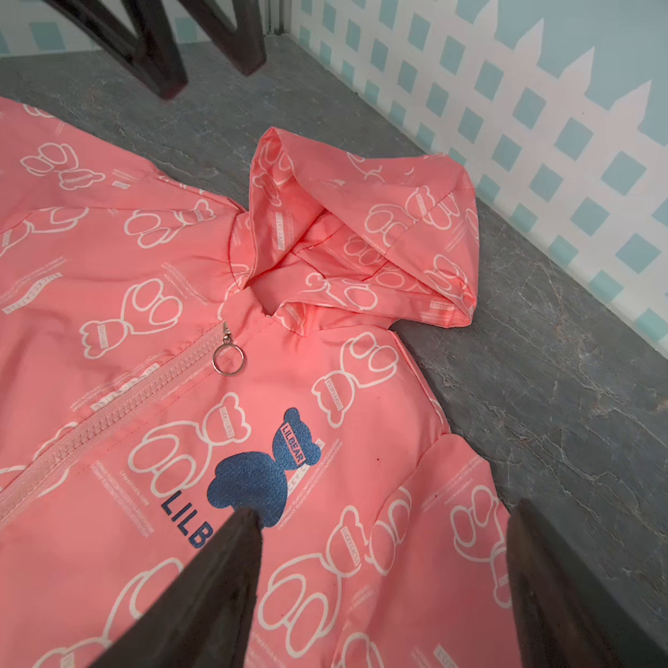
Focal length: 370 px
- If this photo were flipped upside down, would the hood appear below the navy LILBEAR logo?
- yes
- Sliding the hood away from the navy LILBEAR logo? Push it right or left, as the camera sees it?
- right
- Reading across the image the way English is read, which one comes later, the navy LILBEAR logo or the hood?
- the hood
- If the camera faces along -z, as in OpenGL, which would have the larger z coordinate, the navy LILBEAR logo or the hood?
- the navy LILBEAR logo
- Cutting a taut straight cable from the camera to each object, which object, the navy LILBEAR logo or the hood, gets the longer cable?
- the hood
